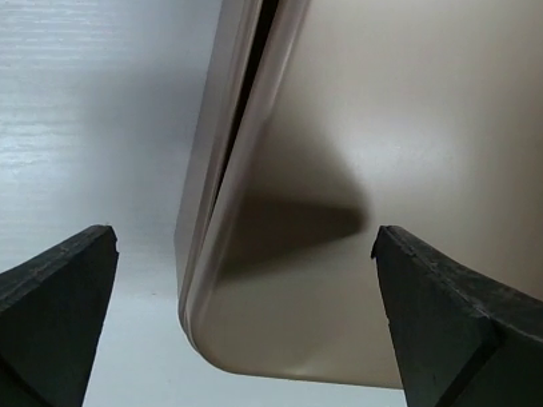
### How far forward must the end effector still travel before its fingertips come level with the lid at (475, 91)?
About 33mm, forward only.

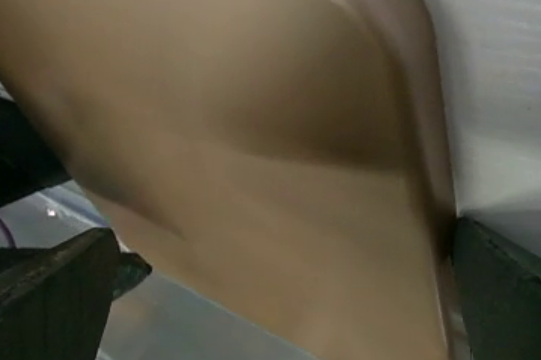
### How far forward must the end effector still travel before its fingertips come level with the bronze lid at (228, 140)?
About 21mm, forward only.

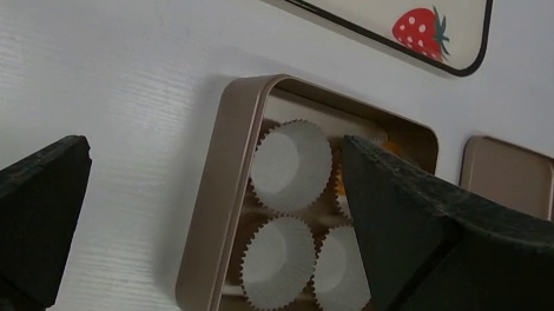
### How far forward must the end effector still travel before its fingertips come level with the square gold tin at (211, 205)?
About 60mm, forward only.

